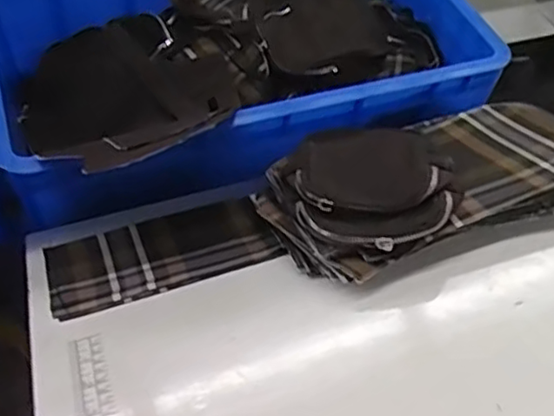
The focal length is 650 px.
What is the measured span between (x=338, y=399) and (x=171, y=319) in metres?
0.139

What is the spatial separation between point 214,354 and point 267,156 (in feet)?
0.777

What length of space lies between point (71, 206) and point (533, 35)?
0.786 metres

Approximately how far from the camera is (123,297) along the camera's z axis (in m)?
0.499

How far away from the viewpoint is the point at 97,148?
21.98 inches

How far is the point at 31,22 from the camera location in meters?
0.838

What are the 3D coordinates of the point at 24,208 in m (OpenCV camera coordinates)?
(-0.219, 0.000, 0.569)

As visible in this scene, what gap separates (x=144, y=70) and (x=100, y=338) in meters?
0.317

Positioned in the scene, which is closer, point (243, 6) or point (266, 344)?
point (266, 344)

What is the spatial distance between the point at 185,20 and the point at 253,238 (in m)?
0.347

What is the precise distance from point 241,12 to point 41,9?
258 millimetres

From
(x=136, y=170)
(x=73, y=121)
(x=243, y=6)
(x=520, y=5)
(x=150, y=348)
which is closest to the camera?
(x=150, y=348)

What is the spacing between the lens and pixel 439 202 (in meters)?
0.508

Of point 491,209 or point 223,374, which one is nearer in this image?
point 223,374

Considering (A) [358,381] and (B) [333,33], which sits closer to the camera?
(A) [358,381]

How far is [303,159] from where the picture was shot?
0.572 metres

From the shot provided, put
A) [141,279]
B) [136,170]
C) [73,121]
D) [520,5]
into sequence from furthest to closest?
1. [520,5]
2. [73,121]
3. [136,170]
4. [141,279]

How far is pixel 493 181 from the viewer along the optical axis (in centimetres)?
54.7

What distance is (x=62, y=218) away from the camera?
593 millimetres

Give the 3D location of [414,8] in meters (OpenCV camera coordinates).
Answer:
(0.165, -0.240, 0.773)

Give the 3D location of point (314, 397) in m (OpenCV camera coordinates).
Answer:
(0.028, 0.141, 0.483)

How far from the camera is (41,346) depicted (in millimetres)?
470

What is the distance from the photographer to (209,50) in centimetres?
72.7
